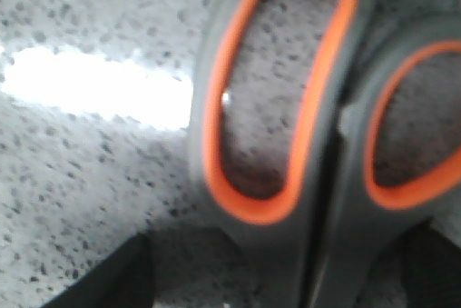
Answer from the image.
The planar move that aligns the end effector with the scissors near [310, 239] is 0.7 cm to the right and 0.6 cm up.
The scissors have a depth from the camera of 11.7 cm.
